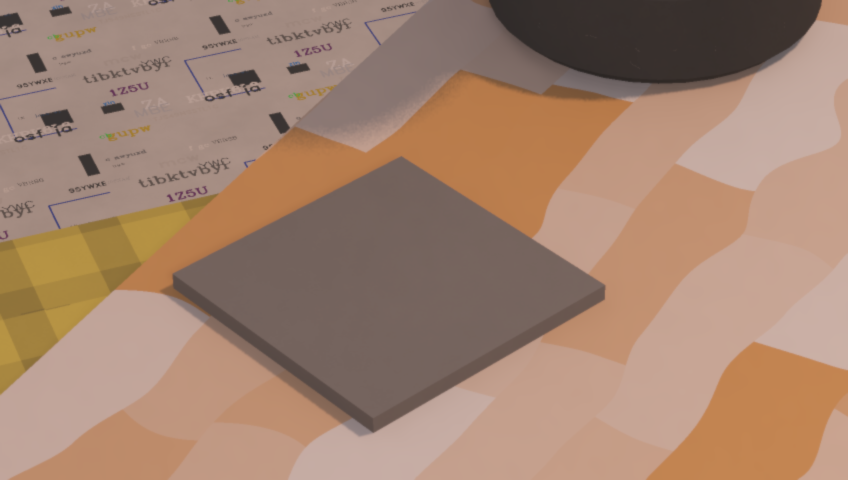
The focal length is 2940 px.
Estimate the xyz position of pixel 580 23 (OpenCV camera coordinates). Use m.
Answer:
(0.046, -0.063, 0.860)

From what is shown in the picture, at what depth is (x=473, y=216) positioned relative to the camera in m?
0.807

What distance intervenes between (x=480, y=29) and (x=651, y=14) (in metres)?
0.065

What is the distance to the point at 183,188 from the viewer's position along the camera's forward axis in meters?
2.266

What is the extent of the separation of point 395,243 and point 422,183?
0.095 feet

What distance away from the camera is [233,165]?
2290mm

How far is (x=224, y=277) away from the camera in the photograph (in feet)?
2.579

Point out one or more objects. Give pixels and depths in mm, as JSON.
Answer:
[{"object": "tile", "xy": [388, 291], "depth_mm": 780}]

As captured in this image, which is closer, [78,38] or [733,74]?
[733,74]

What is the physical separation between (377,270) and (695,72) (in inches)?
5.19

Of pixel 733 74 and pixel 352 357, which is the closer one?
pixel 352 357

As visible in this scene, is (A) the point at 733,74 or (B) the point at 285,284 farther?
(A) the point at 733,74

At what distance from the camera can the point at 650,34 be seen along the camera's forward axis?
2.803 ft

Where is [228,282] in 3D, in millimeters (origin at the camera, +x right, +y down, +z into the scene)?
(-52, 11, 784)

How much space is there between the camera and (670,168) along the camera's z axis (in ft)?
2.735

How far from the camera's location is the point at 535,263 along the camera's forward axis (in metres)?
0.790

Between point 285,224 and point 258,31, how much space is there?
1.654 metres

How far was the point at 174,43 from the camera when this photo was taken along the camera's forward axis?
2.433 meters
